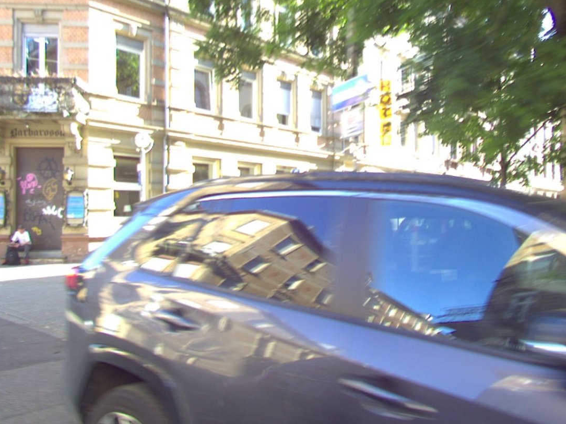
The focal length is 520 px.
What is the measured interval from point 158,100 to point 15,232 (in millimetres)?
6000

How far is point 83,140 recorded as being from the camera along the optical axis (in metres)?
15.8

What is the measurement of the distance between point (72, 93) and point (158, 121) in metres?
2.90

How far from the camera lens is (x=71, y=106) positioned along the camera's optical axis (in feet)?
49.6

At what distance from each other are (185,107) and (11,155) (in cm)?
570

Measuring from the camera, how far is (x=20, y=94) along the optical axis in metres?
14.6

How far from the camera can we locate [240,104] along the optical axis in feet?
74.6

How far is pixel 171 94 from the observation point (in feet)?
59.0

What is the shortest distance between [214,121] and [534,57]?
1599 cm

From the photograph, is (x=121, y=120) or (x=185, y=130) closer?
(x=121, y=120)

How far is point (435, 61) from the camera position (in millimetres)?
3869

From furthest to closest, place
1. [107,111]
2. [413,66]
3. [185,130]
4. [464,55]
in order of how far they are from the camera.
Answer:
1. [185,130]
2. [107,111]
3. [413,66]
4. [464,55]

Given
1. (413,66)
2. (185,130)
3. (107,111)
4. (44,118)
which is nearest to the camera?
(413,66)

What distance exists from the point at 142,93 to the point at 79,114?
2.88m

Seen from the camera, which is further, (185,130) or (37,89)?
(185,130)

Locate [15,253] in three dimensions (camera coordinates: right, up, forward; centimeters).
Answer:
(-764, -116, 1506)

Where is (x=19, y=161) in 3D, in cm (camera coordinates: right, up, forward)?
(-803, 149, 1601)

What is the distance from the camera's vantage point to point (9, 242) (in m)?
15.3

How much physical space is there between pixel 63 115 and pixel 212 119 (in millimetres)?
5722

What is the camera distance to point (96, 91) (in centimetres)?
1607

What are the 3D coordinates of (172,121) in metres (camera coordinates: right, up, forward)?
(-3.79, 3.01, 17.85)

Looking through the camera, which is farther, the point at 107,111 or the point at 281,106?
the point at 281,106

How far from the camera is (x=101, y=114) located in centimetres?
1607
